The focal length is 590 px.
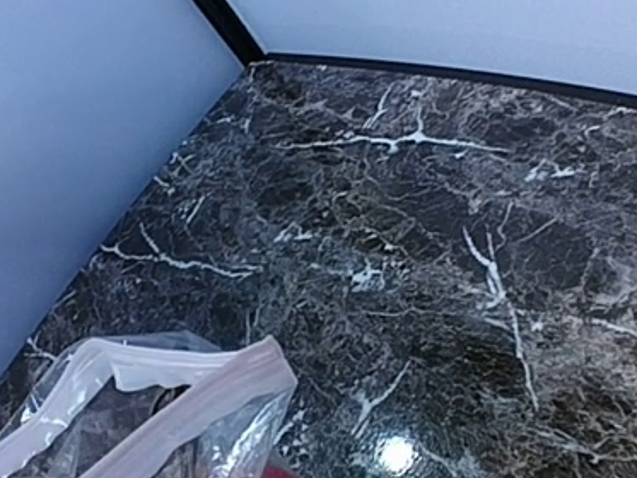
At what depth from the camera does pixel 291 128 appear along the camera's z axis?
2.252 feet

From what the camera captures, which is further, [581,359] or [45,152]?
[45,152]

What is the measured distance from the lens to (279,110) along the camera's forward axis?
0.718 metres

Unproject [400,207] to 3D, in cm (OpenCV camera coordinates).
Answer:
(7.5, -2.9, 53.0)

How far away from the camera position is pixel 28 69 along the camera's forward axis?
0.656m

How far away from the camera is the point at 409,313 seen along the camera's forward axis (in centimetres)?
46.0

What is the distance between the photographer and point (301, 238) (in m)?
0.569

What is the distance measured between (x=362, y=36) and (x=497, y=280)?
0.389 metres

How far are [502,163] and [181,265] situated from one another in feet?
1.163

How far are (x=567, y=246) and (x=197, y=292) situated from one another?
36.4 cm

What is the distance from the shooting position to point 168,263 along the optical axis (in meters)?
0.646

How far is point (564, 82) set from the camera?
54.3cm

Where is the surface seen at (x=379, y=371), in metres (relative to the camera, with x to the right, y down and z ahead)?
(0.048, 0.101, 0.442)

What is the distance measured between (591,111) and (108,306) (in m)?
0.559

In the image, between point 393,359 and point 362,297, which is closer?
point 393,359

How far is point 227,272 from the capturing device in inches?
23.27

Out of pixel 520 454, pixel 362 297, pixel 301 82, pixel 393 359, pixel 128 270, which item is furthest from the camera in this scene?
pixel 301 82

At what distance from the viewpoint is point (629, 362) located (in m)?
0.351

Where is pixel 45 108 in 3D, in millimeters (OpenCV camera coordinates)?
(-350, -169, 684)

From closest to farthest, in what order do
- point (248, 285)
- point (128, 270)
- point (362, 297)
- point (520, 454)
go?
1. point (520, 454)
2. point (362, 297)
3. point (248, 285)
4. point (128, 270)

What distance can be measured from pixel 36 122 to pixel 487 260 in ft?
1.873

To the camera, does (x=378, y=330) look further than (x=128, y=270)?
No

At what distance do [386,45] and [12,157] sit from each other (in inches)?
19.29
